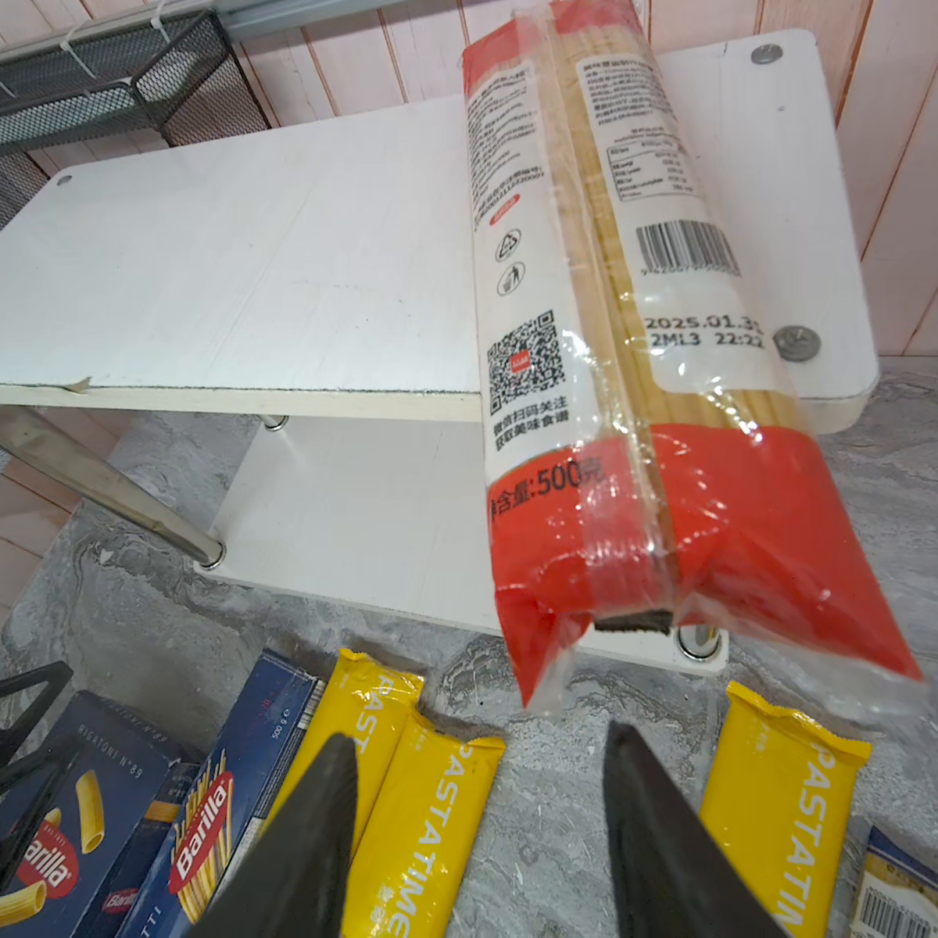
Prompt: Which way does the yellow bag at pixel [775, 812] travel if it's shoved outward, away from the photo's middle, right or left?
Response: Right

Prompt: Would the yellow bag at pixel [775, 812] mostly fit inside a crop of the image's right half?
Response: Yes

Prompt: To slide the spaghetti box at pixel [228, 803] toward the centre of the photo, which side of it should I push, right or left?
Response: Left

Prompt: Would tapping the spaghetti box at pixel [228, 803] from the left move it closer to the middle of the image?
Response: Yes

